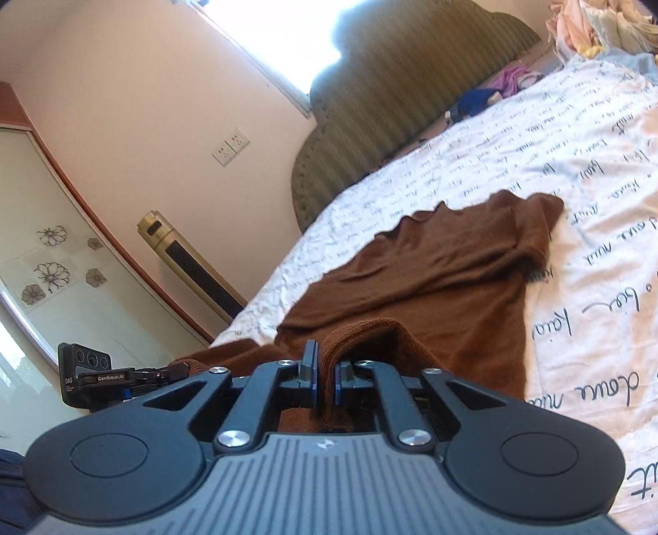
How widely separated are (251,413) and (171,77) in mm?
1646

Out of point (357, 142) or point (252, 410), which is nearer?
point (252, 410)

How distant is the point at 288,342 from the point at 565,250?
0.401 metres

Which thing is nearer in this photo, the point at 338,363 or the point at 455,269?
the point at 338,363

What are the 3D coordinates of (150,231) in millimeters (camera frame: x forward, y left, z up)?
(1109, 714, 176)

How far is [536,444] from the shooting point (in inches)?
1.79

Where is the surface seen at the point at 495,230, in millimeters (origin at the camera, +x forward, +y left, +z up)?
(305, -191, 50)

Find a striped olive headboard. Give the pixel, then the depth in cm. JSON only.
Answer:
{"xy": [411, 82], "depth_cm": 126.6}

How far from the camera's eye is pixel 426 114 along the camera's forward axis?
1318 mm

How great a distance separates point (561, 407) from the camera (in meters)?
0.140

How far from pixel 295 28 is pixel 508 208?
1.521 m

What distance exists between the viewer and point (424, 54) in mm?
1230

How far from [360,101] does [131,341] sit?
4.672ft

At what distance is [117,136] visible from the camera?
1165 mm

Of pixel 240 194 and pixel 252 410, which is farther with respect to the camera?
pixel 240 194

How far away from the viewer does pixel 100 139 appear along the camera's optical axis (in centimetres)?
114.6

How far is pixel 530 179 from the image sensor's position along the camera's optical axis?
1.134 ft

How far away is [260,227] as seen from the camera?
138.8 cm
